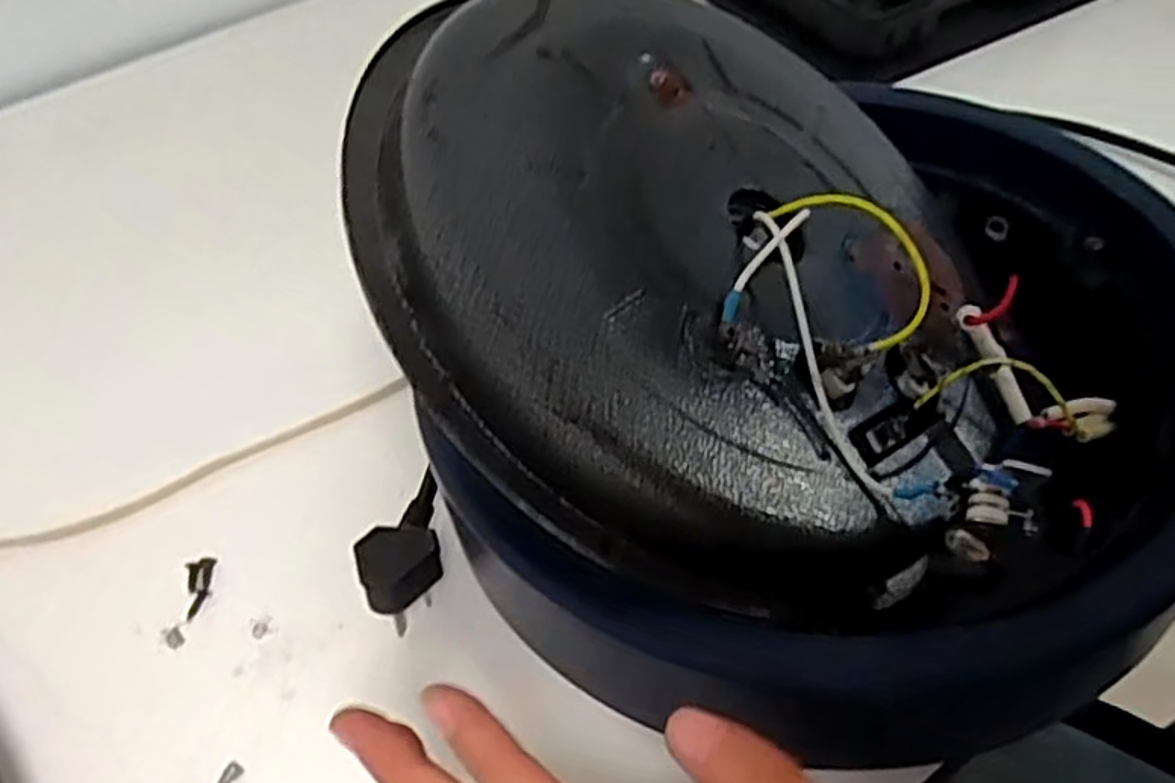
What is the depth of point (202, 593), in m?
0.369
